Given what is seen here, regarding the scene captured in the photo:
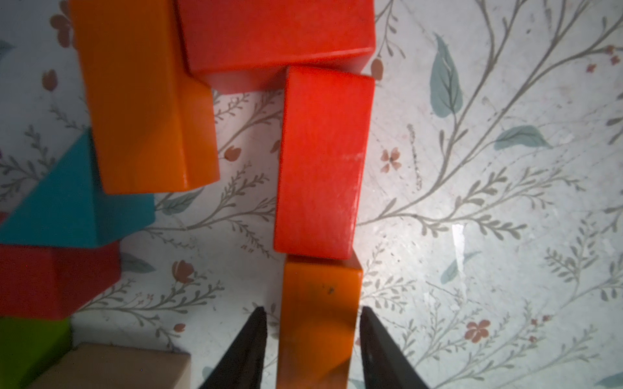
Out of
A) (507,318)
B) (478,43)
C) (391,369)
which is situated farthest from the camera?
(507,318)

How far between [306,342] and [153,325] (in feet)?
0.293

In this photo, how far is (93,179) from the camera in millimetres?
74

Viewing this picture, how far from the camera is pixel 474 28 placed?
3.68 inches

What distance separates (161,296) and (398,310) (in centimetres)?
12.4

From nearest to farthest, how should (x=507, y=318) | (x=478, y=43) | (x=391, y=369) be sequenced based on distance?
(x=391, y=369), (x=478, y=43), (x=507, y=318)

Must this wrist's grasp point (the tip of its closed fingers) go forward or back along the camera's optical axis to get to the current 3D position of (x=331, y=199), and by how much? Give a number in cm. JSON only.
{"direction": "back", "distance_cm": 2.0}

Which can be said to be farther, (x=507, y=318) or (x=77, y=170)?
(x=507, y=318)

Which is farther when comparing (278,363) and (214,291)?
(214,291)

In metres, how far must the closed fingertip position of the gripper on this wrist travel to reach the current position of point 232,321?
0.048

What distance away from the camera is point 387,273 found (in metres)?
0.112

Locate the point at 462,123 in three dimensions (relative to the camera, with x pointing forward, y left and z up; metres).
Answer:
(0.100, -0.070, 0.030)

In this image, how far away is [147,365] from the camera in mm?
111

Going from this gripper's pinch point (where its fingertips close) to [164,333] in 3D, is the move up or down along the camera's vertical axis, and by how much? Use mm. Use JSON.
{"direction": "down", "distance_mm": 19}

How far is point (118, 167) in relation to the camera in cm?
7.2

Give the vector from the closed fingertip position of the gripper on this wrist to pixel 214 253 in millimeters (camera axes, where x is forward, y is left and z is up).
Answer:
(13, 48, 23)

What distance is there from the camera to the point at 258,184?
0.338ft

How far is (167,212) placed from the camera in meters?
0.104

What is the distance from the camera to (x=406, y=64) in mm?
95

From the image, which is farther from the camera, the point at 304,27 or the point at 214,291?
the point at 214,291

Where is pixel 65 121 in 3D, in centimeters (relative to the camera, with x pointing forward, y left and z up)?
(9.7, 11.0, 3.1)

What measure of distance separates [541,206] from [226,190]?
0.154 meters

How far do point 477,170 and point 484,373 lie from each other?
110 millimetres

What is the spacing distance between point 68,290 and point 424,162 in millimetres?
156

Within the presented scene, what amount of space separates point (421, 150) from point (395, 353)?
3.07 inches

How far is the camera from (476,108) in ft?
0.326

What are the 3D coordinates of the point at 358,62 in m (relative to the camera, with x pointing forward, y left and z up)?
(0.074, -0.016, 0.042)
